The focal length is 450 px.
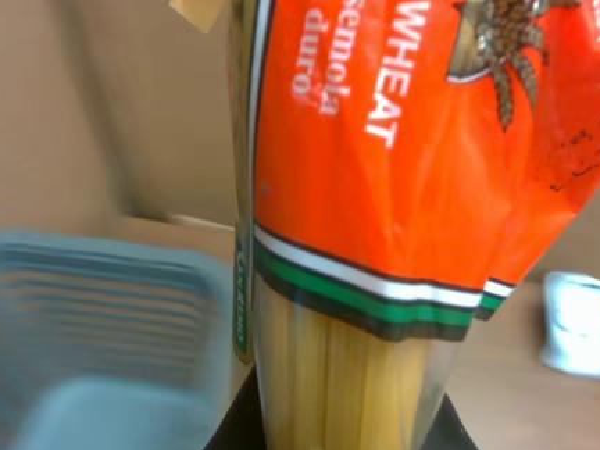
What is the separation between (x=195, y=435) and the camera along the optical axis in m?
0.573

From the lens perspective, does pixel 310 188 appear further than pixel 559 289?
No

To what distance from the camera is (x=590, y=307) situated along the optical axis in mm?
642

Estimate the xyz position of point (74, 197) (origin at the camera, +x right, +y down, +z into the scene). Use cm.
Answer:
(-36.5, -4.4, 75.7)

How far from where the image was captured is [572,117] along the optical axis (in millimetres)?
57

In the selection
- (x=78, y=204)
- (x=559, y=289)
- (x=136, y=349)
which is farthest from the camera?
(x=78, y=204)

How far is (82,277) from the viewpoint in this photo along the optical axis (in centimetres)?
48.4

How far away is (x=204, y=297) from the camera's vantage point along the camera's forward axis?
0.444m

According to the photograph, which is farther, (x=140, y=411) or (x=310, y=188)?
(x=140, y=411)

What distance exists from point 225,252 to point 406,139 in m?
0.765

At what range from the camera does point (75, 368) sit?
600 millimetres

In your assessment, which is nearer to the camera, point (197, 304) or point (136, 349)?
point (197, 304)

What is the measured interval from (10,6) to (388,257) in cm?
66.9

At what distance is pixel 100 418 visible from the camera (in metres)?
0.589

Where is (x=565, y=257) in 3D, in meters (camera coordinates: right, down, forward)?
(0.444, 0.054, 0.722)

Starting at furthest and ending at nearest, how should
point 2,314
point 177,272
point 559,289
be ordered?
1. point 559,289
2. point 2,314
3. point 177,272

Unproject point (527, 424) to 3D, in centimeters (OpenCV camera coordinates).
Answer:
(31.6, 27.7, 60.7)

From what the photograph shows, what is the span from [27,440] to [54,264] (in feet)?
0.799

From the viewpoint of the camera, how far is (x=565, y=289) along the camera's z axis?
65.3cm

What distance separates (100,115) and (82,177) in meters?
0.105

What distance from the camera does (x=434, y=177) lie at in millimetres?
55

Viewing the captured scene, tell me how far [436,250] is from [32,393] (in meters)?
0.656

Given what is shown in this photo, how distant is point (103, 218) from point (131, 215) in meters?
0.050
